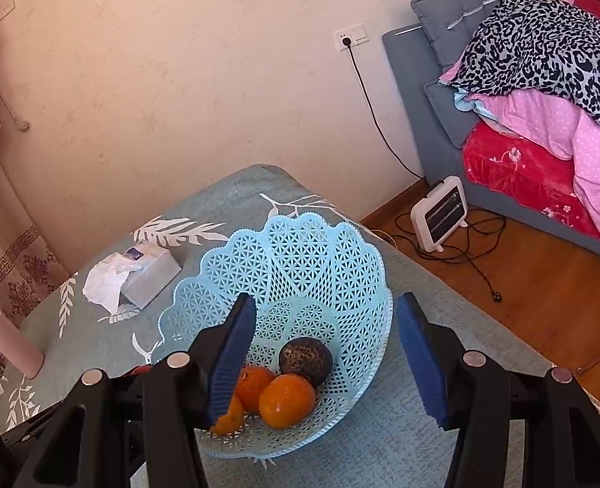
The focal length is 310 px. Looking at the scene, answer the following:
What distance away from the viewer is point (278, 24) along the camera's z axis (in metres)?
1.016

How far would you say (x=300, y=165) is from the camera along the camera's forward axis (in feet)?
4.240

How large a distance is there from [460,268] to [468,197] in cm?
40.7

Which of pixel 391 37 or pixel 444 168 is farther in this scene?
pixel 444 168

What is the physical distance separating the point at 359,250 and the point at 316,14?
4.132 ft

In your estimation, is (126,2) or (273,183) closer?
(273,183)

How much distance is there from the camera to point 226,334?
9.4cm

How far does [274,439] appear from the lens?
0.558ft

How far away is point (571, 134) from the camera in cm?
67.1

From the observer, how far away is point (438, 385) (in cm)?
7.2

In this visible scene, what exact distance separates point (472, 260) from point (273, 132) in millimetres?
963

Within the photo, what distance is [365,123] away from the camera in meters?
1.335

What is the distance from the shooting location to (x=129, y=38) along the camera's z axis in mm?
824

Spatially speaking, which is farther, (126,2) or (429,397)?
(126,2)

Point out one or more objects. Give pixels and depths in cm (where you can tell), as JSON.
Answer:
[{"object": "dark brown fruit", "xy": [306, 361], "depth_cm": 21.7}, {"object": "light blue lattice basket", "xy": [317, 265], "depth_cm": 28.8}, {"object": "tissue box", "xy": [146, 275], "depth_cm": 40.4}, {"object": "pink cup", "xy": [7, 336]}, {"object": "heater", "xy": [441, 212], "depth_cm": 121.1}, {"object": "bed", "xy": [554, 94], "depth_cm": 66.1}]

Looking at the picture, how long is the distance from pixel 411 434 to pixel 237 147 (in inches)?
45.59

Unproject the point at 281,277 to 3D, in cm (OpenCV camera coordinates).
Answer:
(-1.9, 3.3, 30.8)

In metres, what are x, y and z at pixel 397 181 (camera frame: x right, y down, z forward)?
(0.503, -0.323, 1.530)
